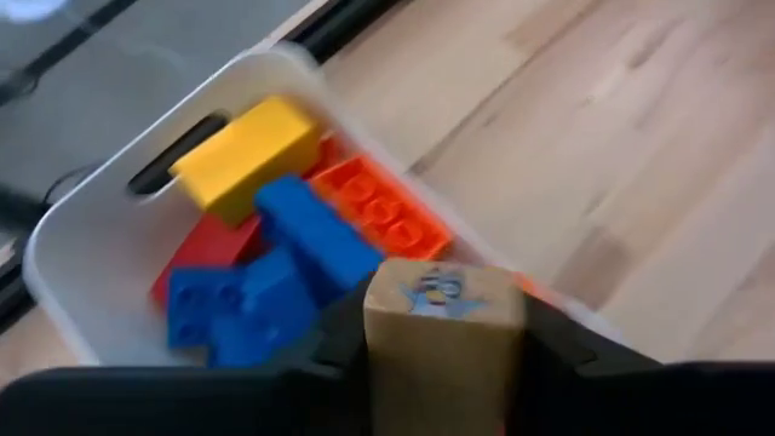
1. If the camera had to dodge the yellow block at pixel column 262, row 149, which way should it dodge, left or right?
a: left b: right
b
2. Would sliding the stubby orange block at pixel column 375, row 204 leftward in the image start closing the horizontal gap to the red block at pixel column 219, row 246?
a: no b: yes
b
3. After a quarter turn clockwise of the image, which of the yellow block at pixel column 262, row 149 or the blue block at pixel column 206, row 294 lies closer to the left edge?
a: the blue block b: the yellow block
a
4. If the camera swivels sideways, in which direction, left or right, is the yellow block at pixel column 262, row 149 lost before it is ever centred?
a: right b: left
a
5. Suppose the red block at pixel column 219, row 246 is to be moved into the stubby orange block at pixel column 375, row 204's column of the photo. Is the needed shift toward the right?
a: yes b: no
a
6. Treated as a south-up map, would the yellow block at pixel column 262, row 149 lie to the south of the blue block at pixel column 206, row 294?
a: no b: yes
b
